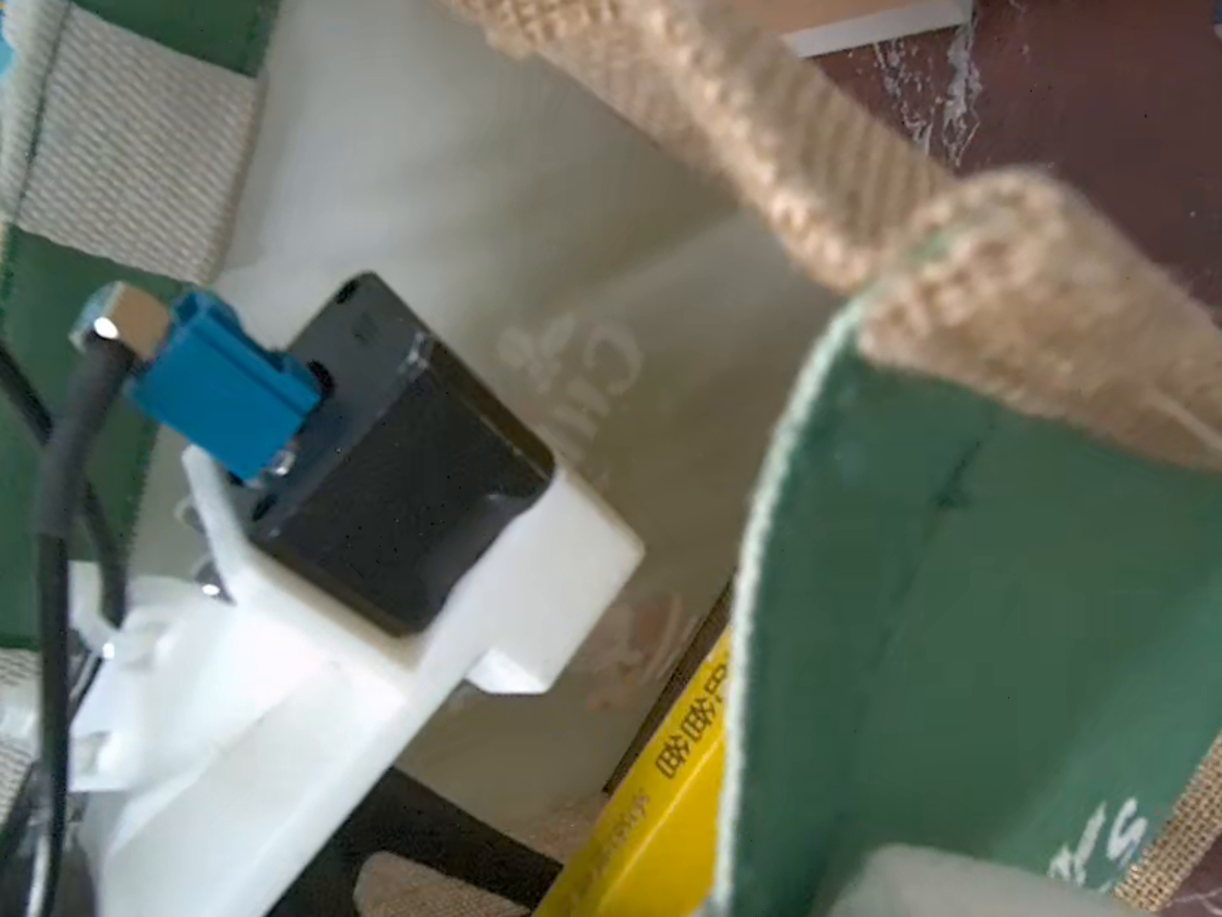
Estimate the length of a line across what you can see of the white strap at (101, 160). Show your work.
Physical size: about 3.7 cm
Edge pixels: (72, 247), (143, 37)
Apparent size = sqrt((143 - 72)^2 + (247 - 37)^2) = 222 px
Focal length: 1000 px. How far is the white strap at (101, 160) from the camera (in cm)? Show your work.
Depth = focal length * physical size / apparent size = 1000 * 3.7 / 222 = 16.7 cm
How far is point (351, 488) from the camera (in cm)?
11.6
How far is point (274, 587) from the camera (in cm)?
11.7
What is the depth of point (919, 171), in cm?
6.8
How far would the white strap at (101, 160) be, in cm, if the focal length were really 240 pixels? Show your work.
Depth = focal length * physical size / apparent size = 240 * 3.7 / 222 = 4.0 cm
